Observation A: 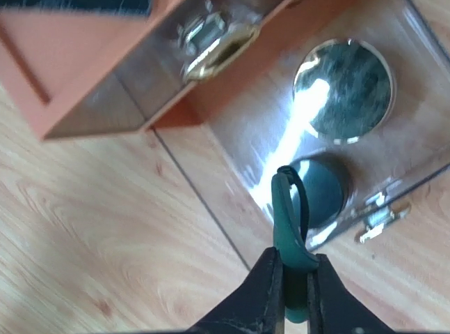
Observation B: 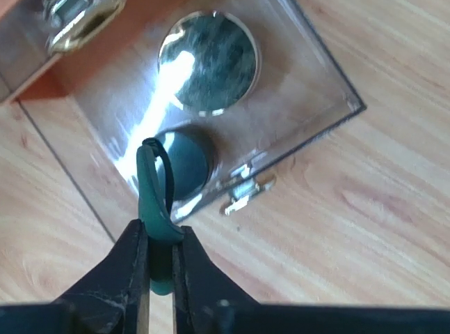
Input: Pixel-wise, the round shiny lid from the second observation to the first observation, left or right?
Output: right
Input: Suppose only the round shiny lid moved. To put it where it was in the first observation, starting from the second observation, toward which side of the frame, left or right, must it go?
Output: right
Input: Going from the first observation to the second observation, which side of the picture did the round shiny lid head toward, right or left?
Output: left
